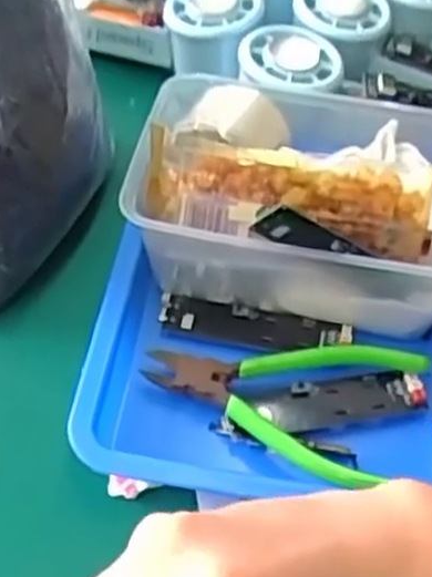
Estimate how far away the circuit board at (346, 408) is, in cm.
38.3
